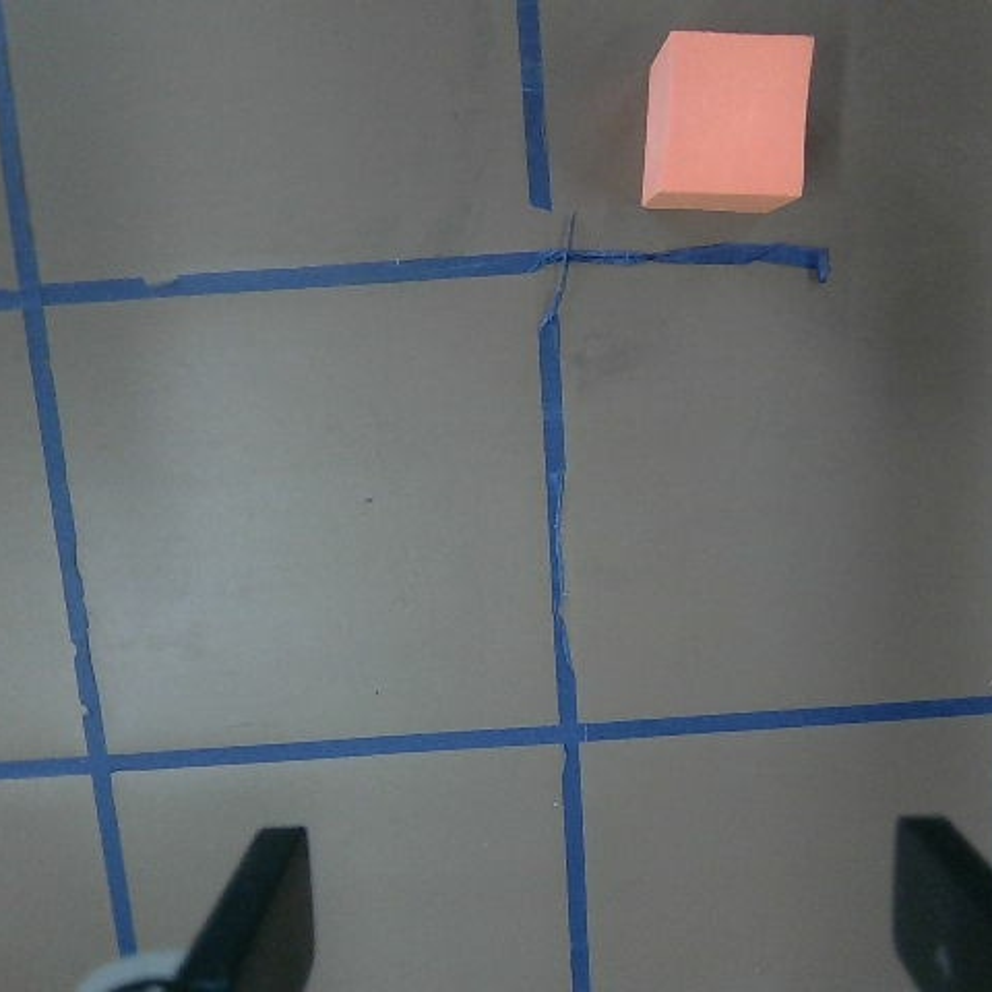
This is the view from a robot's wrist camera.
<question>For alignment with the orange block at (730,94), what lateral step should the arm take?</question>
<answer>7 cm to the right</answer>
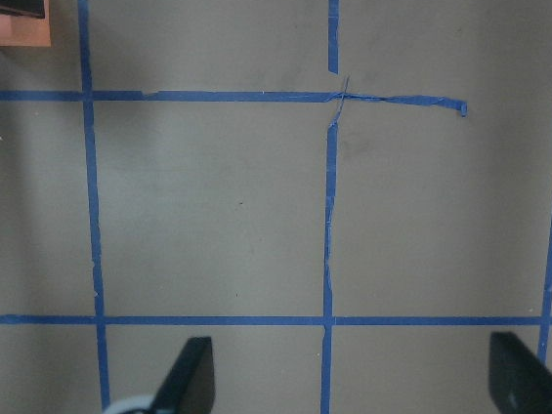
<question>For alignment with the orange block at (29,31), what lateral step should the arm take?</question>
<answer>27 cm to the left</answer>
